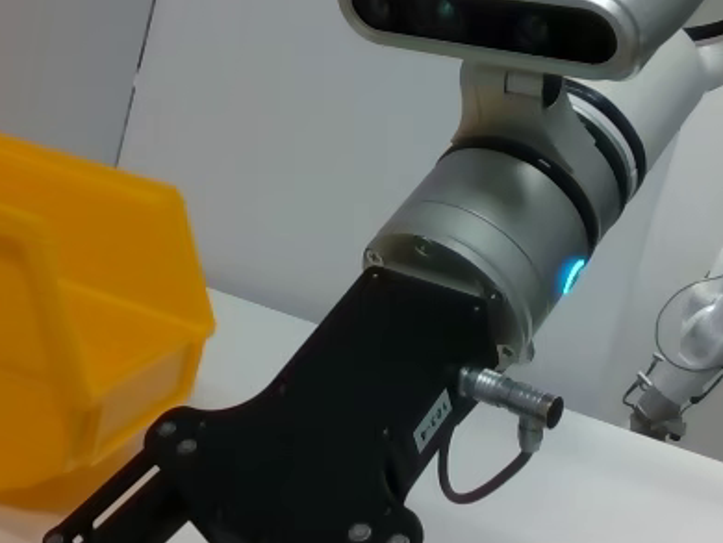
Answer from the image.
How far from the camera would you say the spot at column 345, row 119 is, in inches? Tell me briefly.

Maybe 33.1 in.

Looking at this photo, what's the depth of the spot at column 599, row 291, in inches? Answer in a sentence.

The camera is 32.4 in from the spot at column 599, row 291.

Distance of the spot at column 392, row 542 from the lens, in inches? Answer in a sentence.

I'd estimate 10.3 in.

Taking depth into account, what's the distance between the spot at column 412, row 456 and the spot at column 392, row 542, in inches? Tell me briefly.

Approximately 1.3 in.

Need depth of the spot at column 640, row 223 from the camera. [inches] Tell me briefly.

Close to 32.0 in.

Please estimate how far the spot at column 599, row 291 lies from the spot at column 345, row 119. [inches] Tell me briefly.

Roughly 8.7 in.

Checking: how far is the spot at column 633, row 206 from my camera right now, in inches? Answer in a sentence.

That's 31.8 in.

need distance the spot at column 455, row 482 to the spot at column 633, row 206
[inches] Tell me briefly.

11.6 in or so.

